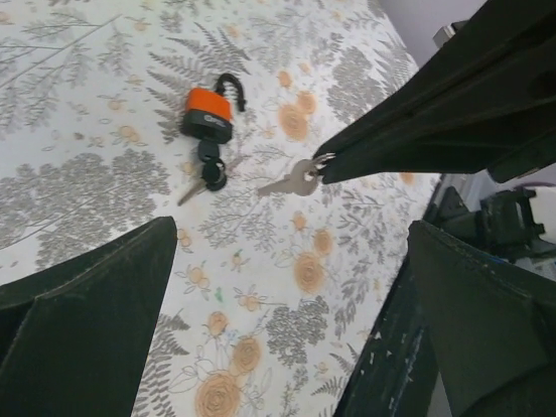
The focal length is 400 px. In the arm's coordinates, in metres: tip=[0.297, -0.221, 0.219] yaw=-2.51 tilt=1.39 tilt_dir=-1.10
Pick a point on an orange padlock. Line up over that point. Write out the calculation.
Orange padlock: pixel (206, 114)
Going straight down, the gripper lands at: (114, 293)
Gap right in the picture: about 0.041 m
Gap up in the picture: about 0.157 m
Picture right, in the arm's axes = (cos(yaw), sin(yaw)) = (cos(-2.51), sin(-2.51)) = (-0.807, -0.590)
Picture up, in the arm's axes = (-sin(yaw), cos(yaw)) = (0.590, -0.807)
Move = gap right * picture right + gap up * picture up = 0.041 * (-0.807, -0.590) + 0.157 * (0.590, -0.807) = (0.060, -0.151) m
New position = tip + move = (0.297, -0.221) + (0.060, -0.151) = (0.357, -0.372) m
Length of the move = sqrt(0.060^2 + (-0.151)^2) = 0.162 m
Already lined up (within 0.02 m)? 0.162 >= 0.02, so no
